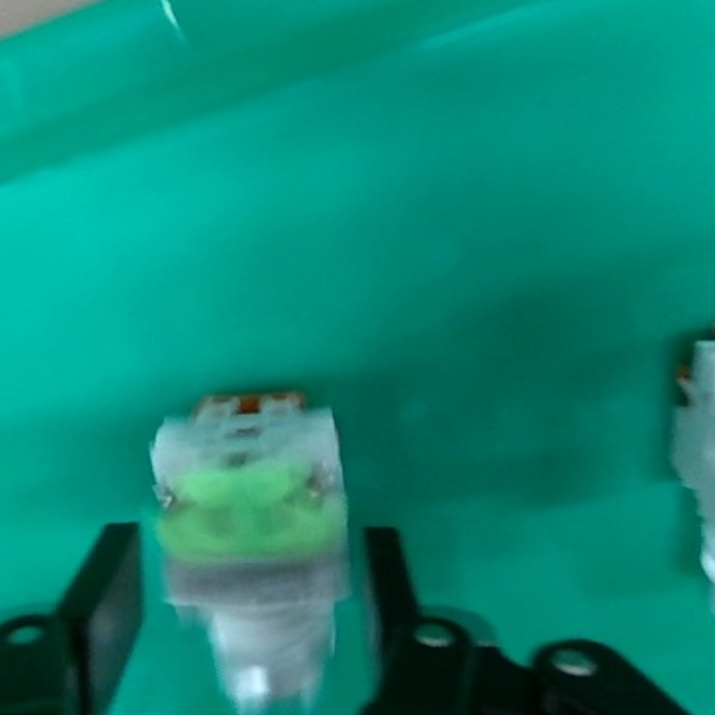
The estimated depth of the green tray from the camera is 6 inches.
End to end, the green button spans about 3 inches.
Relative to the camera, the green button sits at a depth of 6 inches.
